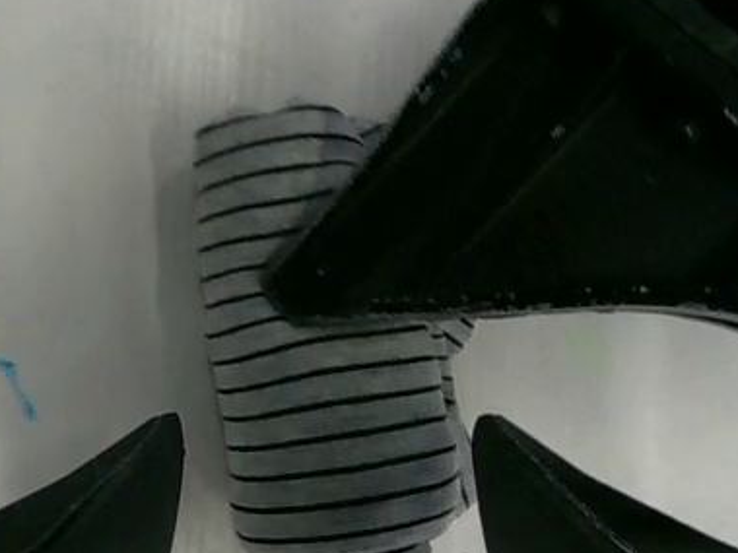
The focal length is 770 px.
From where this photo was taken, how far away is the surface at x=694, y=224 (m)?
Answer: 0.12 metres
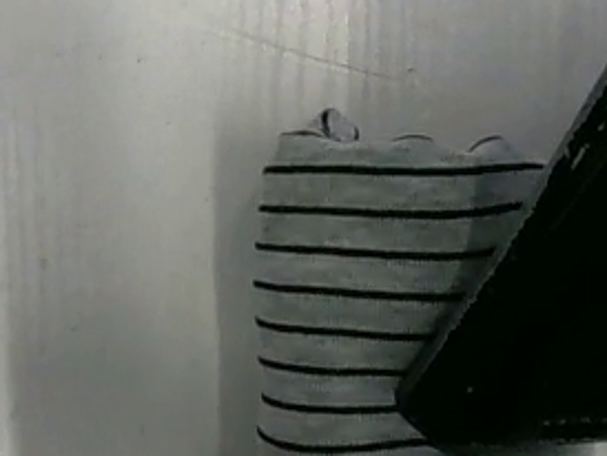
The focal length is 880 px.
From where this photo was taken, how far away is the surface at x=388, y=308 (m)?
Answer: 0.14 metres
